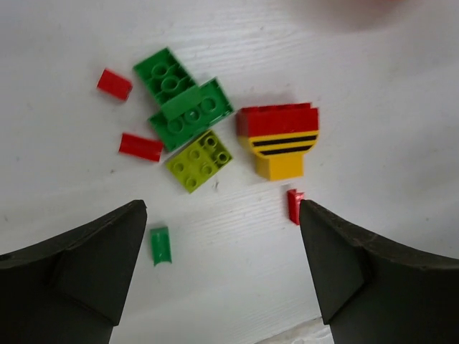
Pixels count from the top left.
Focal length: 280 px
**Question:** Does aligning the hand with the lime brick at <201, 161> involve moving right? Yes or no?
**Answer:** no

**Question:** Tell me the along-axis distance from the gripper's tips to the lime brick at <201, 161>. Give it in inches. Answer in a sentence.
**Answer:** Measured along the approach axis, the fingertips are short of the lime brick at <201, 161> by 2.8in.

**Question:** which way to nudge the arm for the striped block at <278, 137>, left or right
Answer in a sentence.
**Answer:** Measured against the claw, the striped block at <278, 137> lies right.

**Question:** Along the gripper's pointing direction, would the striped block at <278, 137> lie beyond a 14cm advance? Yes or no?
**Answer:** no

